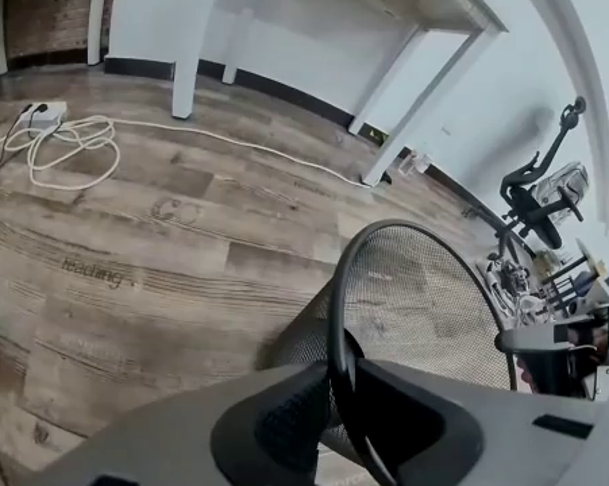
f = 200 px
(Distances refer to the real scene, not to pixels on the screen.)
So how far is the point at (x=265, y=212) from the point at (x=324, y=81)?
~0.915 m
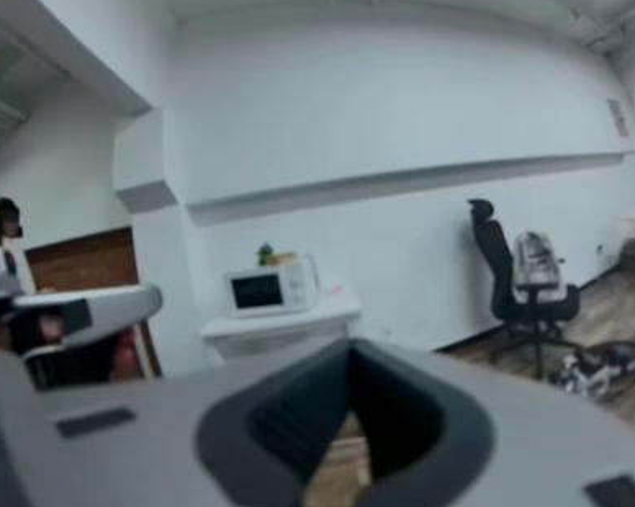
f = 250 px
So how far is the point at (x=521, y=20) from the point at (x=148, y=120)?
~3.742 m
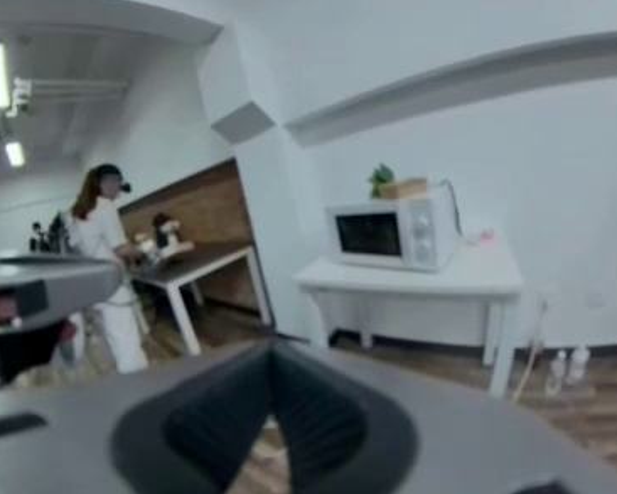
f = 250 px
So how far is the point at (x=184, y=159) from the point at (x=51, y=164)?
~4.846 m
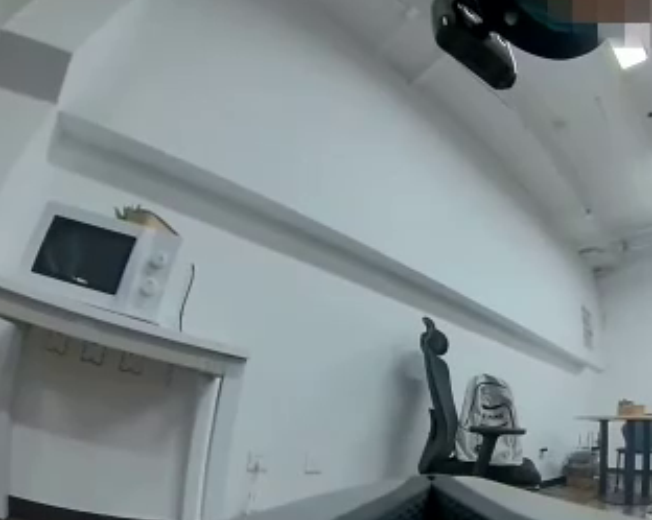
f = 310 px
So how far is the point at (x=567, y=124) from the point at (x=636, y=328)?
~3.080 m
